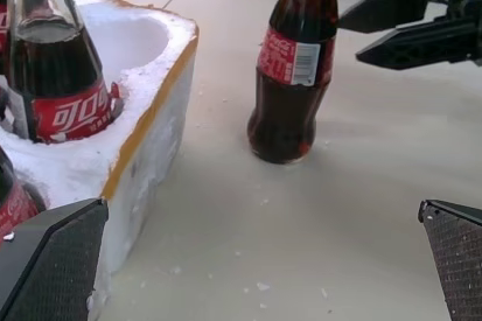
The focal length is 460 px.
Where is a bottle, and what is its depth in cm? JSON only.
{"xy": [294, 65], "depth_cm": 31.7}
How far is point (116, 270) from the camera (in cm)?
27.6
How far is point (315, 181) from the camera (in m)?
0.36
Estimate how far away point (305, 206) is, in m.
0.34
